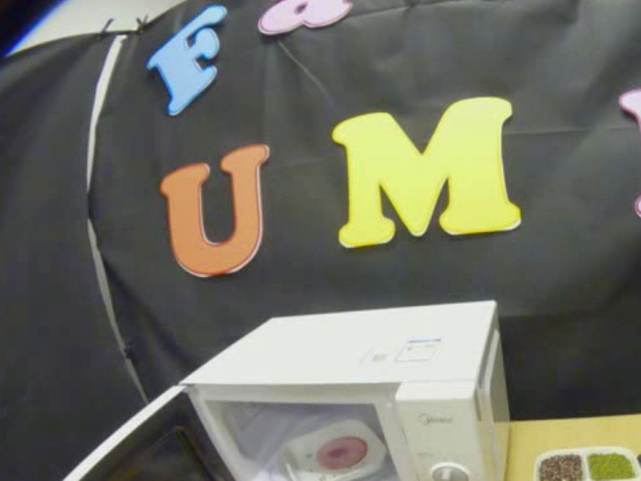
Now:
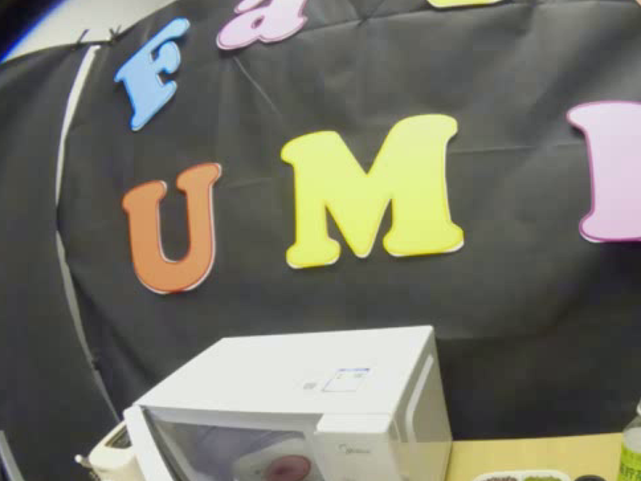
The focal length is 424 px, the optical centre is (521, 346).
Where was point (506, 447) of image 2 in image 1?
[566, 425]
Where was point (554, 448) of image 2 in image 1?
[614, 426]
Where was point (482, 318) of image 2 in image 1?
[541, 296]
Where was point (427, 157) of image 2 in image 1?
[482, 137]
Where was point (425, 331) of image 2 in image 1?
[490, 306]
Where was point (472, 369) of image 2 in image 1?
[528, 348]
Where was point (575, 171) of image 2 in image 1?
[629, 153]
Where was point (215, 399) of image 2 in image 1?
[273, 374]
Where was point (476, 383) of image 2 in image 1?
[531, 363]
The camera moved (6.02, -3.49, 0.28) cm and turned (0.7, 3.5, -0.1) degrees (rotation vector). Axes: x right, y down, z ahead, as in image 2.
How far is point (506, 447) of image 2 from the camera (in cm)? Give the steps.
Match in image 1: (566, 425)
Lens distortion: too large to triangulate
Estimated depth ≈ 73.7 cm
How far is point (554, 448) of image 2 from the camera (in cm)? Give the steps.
Match in image 1: (614, 426)
Lens distortion: too large to triangulate
Estimated depth ≈ 72.4 cm
